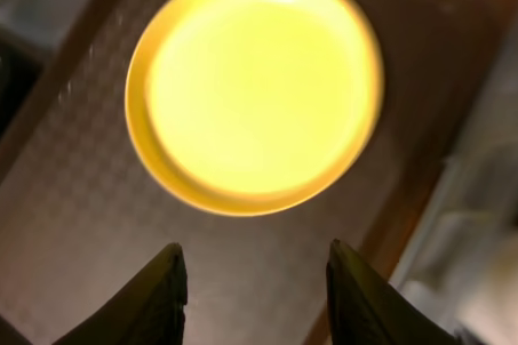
How far across, left or right, is the dark brown rectangular serving tray seen at (65, 218) from the jaws?
a. right by 150 mm b. left by 150 mm
b. left by 150 mm
How far is it, along the gripper's heading, from the fingertips to the yellow plate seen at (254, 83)?
a. 206 mm b. 134 mm
a. 206 mm
How much does the wrist need to advance for the fingertips to be even with the dark brown rectangular serving tray seen at (65, 218)?
a. 62 mm b. 172 mm c. 286 mm d. 103 mm
b. 172 mm
If the jaws kept going straight ahead, would they pass within 26 mm of the yellow plate?
a. Yes b. No
a. Yes
